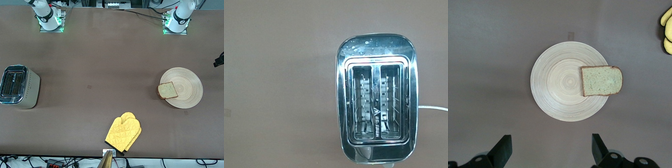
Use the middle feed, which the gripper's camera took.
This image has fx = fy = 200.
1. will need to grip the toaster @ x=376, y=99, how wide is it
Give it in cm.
15.5
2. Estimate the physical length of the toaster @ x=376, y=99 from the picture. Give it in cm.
24.6
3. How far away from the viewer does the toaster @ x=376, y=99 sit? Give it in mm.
369
